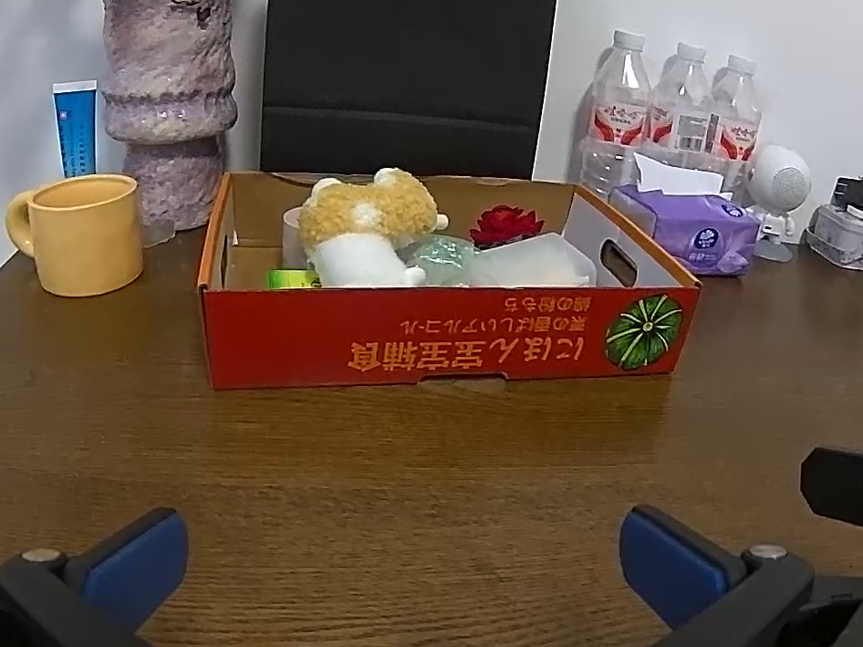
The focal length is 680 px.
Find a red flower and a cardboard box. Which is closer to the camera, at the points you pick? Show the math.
Red flower: at (505, 226), depth ≈ 53.7 cm
Cardboard box: at (449, 340), depth ≈ 42.6 cm
Comparison: 42.6 < 53.7
Closer to the camera: cardboard box
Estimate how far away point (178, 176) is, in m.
0.618
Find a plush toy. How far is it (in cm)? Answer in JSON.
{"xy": [364, 231], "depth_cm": 46.2}
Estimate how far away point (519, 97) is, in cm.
59.1
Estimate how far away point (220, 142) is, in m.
0.699
